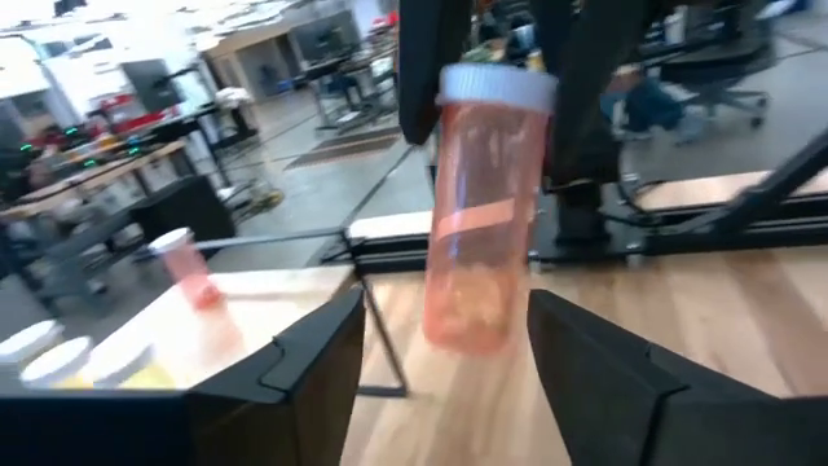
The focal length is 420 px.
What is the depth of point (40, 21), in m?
3.621
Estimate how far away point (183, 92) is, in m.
3.736
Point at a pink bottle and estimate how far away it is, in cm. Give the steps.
Position in the image: (174, 246)
Endpoints: (167, 234), (210, 306)
Size in pixels = sqrt((210 - 167)^2 + (306 - 234)^2) = 84 px
Physical size: about 6.6 cm
Depth = focal length * physical size / size in pixels = 420 * 6.6 / 84 = 33.0 cm
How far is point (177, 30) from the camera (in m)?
4.341
